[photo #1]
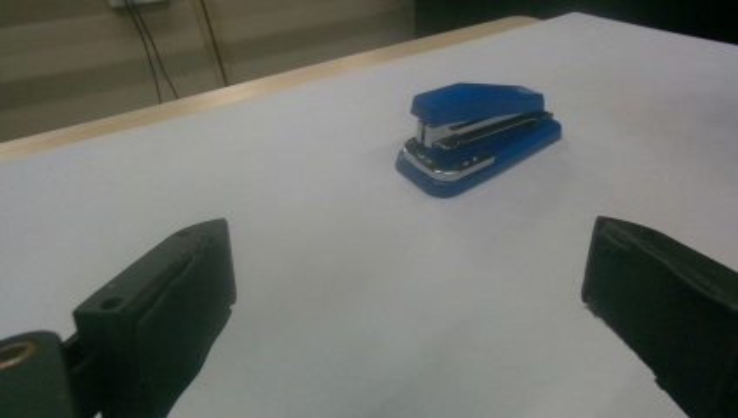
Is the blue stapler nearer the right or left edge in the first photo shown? right
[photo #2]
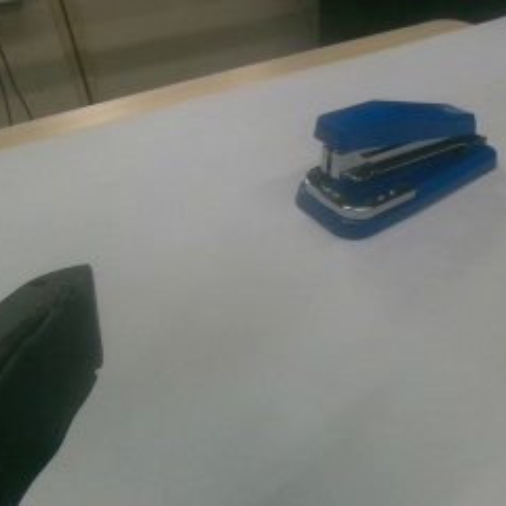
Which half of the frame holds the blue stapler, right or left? right
